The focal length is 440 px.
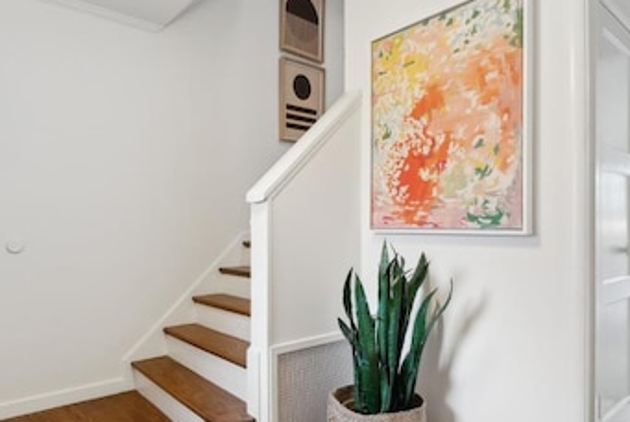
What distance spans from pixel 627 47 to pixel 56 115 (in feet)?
9.27

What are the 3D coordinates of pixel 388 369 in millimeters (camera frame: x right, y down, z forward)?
(271, 618, 1720)

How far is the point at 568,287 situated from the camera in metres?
1.59

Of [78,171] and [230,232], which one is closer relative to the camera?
[78,171]

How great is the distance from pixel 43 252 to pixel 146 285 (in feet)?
2.05

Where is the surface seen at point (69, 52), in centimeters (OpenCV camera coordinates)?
(-137, -86, 234)

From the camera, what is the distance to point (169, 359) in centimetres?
257

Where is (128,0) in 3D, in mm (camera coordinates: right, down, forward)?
(-1049, -1150, 2408)

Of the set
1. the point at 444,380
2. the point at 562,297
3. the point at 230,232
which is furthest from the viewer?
the point at 230,232

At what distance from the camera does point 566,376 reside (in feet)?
5.19

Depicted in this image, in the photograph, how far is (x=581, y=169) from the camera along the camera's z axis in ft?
5.18

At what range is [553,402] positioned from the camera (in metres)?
1.61

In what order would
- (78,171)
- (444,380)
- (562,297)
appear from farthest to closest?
(78,171) > (444,380) > (562,297)

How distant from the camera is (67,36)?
2.34m

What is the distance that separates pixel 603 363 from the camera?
75.0 inches

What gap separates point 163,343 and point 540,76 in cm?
238

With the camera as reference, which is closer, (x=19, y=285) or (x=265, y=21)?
(x=19, y=285)

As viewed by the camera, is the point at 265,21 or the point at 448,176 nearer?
the point at 448,176

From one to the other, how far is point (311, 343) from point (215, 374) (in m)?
0.61

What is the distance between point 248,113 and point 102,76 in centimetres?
104

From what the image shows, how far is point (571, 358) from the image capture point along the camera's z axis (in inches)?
61.8

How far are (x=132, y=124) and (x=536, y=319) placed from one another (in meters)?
2.28

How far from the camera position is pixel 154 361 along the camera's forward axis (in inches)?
99.3
